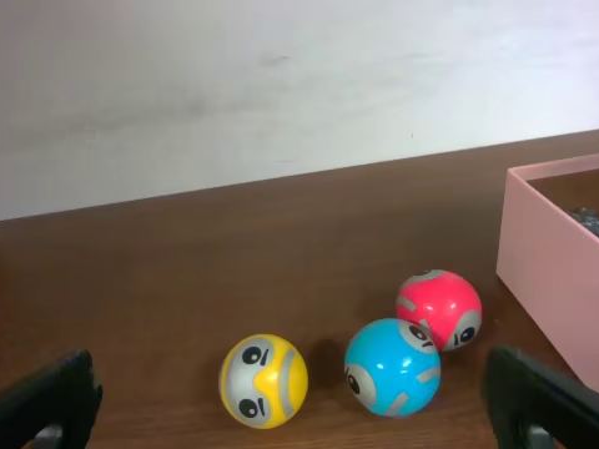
How much jaw opening does the blue ball require?
2 inches wide.
